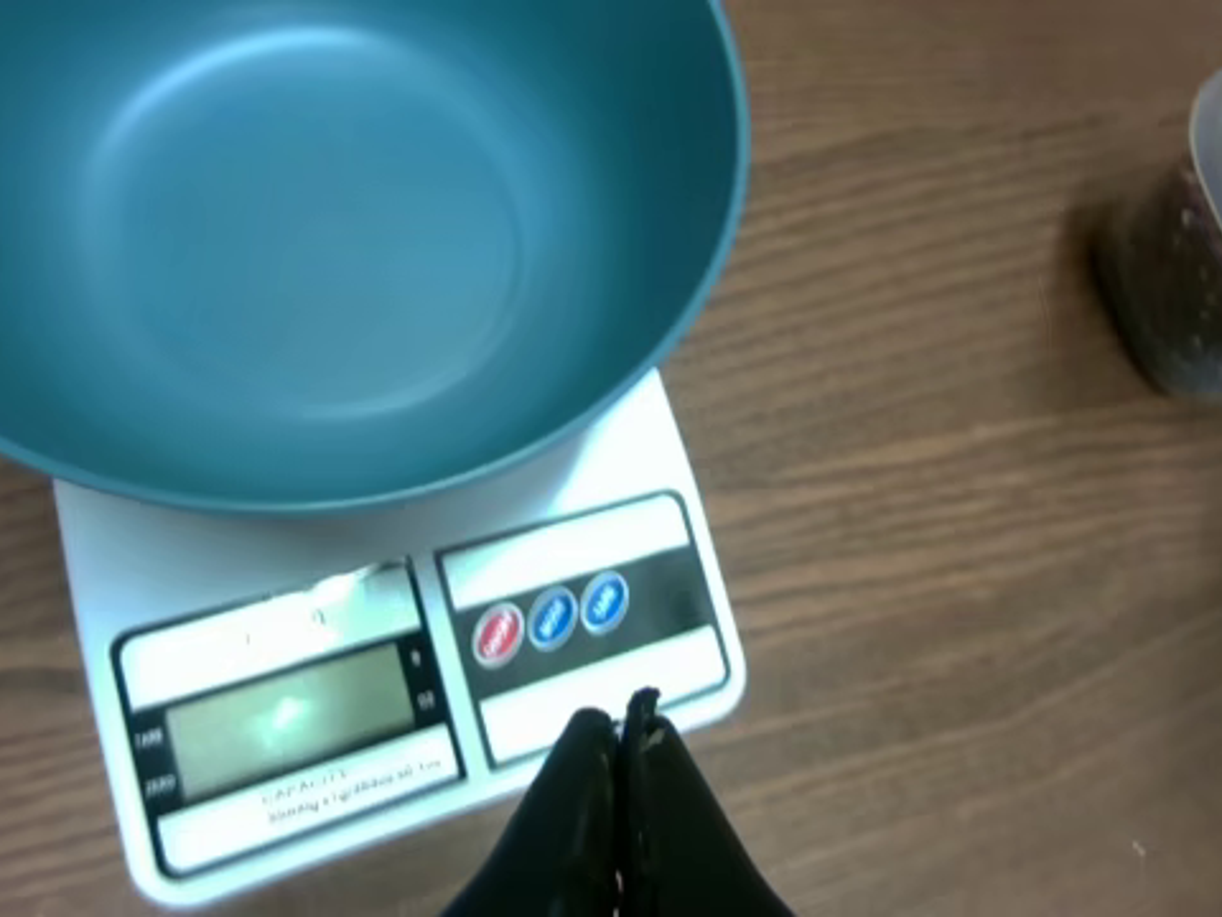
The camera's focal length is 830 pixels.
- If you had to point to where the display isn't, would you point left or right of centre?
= right
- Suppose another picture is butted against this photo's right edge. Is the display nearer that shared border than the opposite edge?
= no
